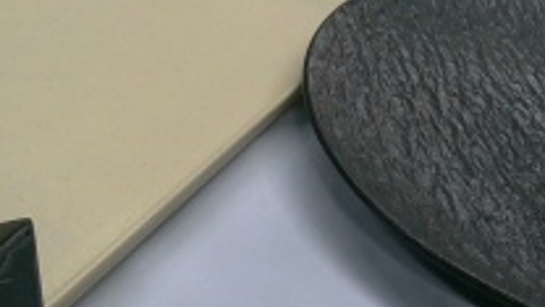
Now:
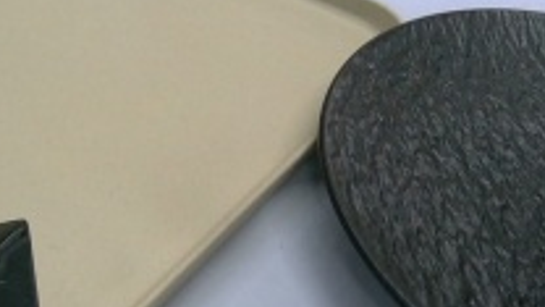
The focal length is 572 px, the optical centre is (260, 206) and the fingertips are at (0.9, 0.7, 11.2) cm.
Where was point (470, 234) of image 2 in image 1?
[442, 165]
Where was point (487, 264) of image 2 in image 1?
[457, 189]
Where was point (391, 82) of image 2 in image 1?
[369, 36]
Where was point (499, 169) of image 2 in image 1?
[469, 112]
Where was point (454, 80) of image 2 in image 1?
[428, 35]
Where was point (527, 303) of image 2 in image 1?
[493, 219]
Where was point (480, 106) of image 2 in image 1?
[452, 58]
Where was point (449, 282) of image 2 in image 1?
[422, 200]
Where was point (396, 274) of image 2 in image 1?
[377, 193]
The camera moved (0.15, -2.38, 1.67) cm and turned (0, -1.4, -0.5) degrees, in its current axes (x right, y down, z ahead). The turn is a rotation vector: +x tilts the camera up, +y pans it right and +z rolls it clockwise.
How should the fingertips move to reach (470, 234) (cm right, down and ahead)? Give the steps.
In image 1: (442, 165)
Lens distortion: small
With the camera's turn undone = (442, 165) rotated by (0, 1.4, 0.5) degrees = (458, 166)
Disparity in y = 166 - 234 = -68 px
Pixels from centre = 166 - 206 = -40 px
Depth = (focal length × move down - pixels from centre × move ahead) / disparity = (572 × (-2.38) - (-40) × 1.67) / (-68) = (-1361.36 - (-66.8)) / (-68) = -1294.56 / (-68) = 19.0 cm
Right of the camera = (x - centre x) × depth / focal length = (470 - 260) × 19.0 / 572 = 7.0 cm
Down from the camera = (y - centre y) × depth / focal length = (234 - 206) × 19.0 / 572 = 0.9 cm
Offset = (right, down, depth) - fingertips = (7.0, 0.9, 19.0) - (0.9, 0.7, 11.2) = (6.1, 0.2, 7.8) cm
Would closing now pinch that exact spot? no
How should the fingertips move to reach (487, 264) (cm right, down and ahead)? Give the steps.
In image 1: (457, 189)
Lens distortion: small
With the camera's turn undone = (457, 189) rotated by (0, 1.4, 0.5) degrees = (473, 191)
Disparity in y = 191 - 264 = -73 px
Pixels from centre = 191 - 206 = -15 px
Depth = (focal length × move down - pixels from centre × move ahead) / disparity = (572 × (-2.38) - (-15) × 1.67) / (-73) = (-1361.36 - (-25.05)) / (-73) = -1336.31 / (-73) = 18.3 cm
Right of the camera = (x - centre x) × depth / focal length = (487 - 260) × 18.3 / 572 = 7.3 cm
Down from the camera = (y - centre y) × depth / focal length = (264 - 206) × 18.3 / 572 = 1.9 cm
Offset = (right, down, depth) - fingertips = (7.3, 1.9, 18.3) - (0.9, 0.7, 11.2) = (6.4, 1.2, 7.1) cm
Would closing now pinch that exact spot? no
